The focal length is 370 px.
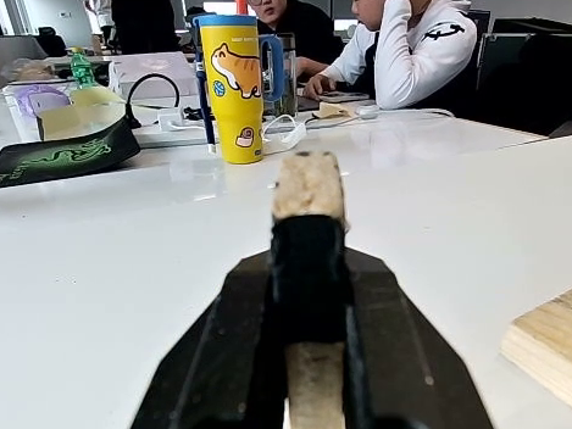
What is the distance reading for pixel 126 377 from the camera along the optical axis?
0.221m

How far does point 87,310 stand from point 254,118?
15.57 inches

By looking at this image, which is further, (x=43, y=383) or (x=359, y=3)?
(x=359, y=3)

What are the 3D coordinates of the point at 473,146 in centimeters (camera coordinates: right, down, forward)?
(32.9, -11.8, 63.6)

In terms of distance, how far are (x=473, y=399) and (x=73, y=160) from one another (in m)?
0.732

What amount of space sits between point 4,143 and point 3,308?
2.123ft

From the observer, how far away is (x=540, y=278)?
28.6 centimetres

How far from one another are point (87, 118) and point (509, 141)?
88.8 cm

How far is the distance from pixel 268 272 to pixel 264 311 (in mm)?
12

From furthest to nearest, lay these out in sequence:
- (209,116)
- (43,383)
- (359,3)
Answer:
(359,3), (209,116), (43,383)

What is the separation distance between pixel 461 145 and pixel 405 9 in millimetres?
541

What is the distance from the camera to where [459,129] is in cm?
75.7

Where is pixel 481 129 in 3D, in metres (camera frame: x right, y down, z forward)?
(0.403, -0.174, 0.750)

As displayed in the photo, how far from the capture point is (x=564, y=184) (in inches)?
18.29

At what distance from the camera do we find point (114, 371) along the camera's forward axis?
0.226 m

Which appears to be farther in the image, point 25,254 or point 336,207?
point 25,254

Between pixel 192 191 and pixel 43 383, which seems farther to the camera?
pixel 192 191

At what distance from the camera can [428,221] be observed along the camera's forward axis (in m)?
0.389

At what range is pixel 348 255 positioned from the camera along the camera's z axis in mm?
87

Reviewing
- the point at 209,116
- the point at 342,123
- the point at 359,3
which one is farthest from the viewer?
the point at 359,3

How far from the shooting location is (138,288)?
11.96 inches

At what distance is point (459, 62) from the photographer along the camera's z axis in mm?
976

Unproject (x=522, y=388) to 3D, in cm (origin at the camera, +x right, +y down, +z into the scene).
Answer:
(13.3, 9.8, 19.7)
